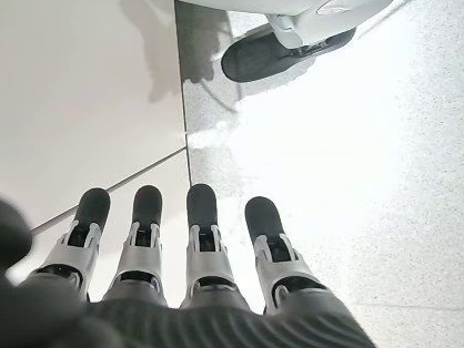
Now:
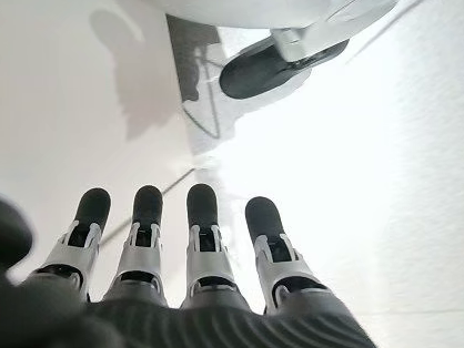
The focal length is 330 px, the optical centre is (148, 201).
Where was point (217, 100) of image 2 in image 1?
[217, 81]
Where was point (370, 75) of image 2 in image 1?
[370, 70]
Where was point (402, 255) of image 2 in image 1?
[376, 250]
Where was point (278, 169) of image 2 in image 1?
[269, 154]
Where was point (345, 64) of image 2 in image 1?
[348, 56]
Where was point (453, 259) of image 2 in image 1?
[424, 259]
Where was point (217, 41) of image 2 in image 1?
[224, 20]
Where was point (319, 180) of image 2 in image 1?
[307, 169]
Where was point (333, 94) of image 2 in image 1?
[332, 85]
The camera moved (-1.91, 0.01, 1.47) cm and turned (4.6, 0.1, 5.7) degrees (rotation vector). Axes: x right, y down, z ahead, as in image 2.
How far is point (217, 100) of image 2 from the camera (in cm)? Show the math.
In image 1: (217, 81)
Lens distortion: small
With the camera's turn undone = (217, 81) rotated by (-4.6, -0.1, -5.7) degrees = (204, 104)
Disparity in x = 204 - 217 = -13 px
Pixels from centre = 204 - 148 = 56 px
Depth = (focal length · move right - pixels from centre · move ahead) / disparity = (330 · (-1.91) - 56 · 1.47) / (-13) = (-630.3 - 82.32) / (-13) = -712.62 / (-13) = 54.8 cm
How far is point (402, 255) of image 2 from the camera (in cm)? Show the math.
In image 1: (376, 250)
Lens distortion: small
With the camera's turn undone = (376, 250) rotated by (-4.6, -0.1, -5.7) degrees = (383, 254)
Disparity in x = 383 - 402 = -19 px
Pixels from centre = 383 - 148 = 235 px
Depth = (focal length · move right - pixels from centre · move ahead) / disparity = (330 · (-1.91) - 235 · 1.47) / (-19) = (-630.3 - 345.45) / (-19) = -975.75 / (-19) = 51.4 cm
